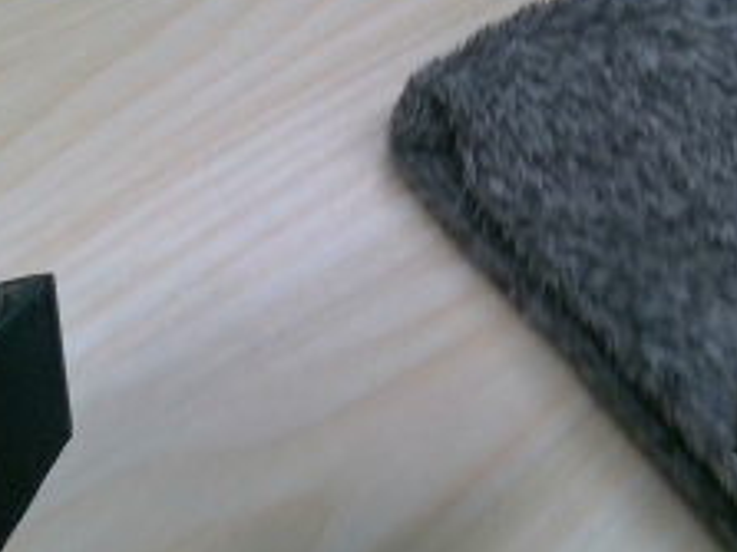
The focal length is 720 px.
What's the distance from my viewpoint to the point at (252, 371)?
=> 0.152 metres.
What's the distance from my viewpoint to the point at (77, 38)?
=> 0.189 metres.
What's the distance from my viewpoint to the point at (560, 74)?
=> 0.180 metres.
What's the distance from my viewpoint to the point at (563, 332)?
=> 0.158 metres.
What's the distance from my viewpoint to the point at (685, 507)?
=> 0.148 metres.
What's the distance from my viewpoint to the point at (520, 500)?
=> 0.146 metres.
